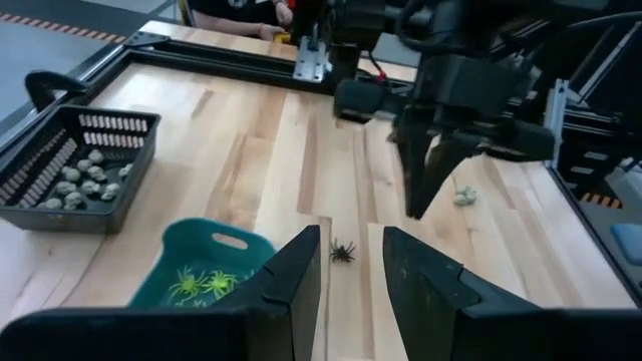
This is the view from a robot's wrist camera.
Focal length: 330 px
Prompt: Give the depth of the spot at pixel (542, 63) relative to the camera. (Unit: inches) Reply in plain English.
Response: I'd say 21.4 inches.

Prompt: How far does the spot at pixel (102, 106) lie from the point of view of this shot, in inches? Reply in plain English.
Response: About 18.1 inches.

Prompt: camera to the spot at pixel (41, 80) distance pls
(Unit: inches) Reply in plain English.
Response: Depth: 17.1 inches.

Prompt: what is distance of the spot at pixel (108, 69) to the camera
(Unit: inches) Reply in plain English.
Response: It's roughly 19.4 inches from the lens.

